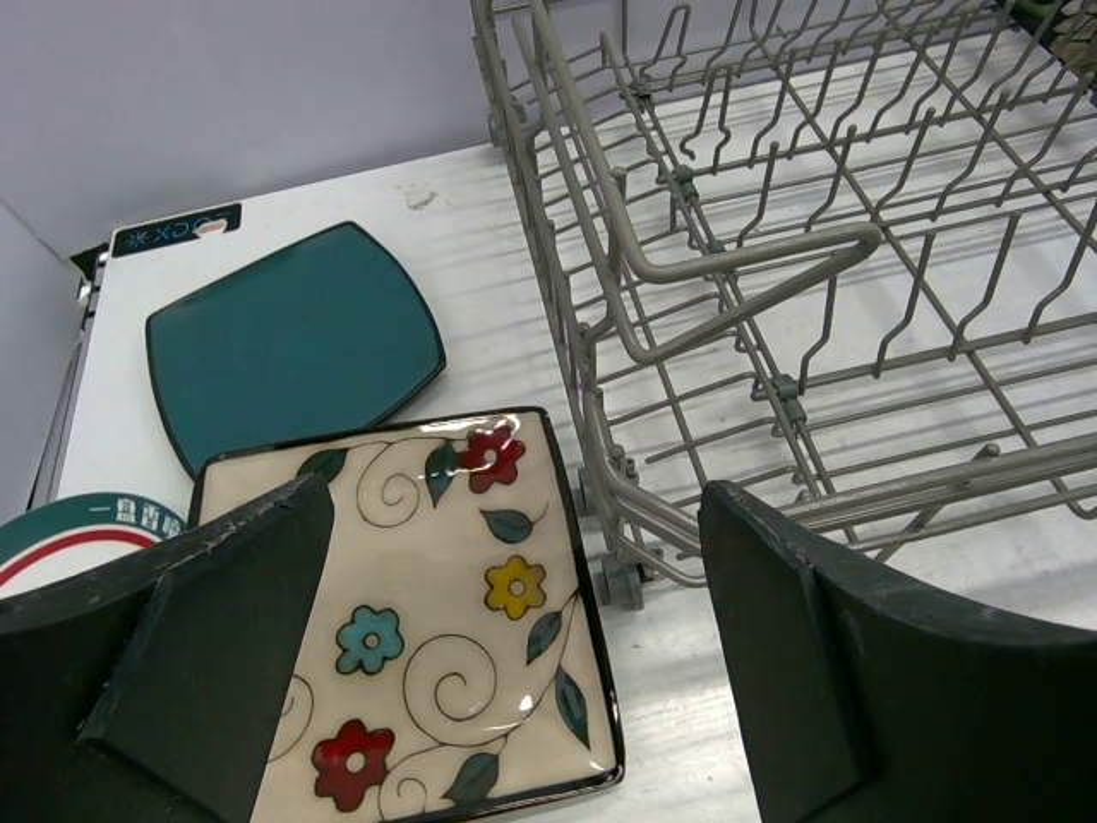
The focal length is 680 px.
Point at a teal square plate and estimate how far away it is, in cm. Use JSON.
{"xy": [292, 343], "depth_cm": 45.5}
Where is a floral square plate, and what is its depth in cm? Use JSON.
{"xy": [429, 635], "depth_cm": 34.3}
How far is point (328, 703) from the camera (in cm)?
32.6
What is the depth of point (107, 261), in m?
0.55
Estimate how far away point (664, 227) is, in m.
0.48
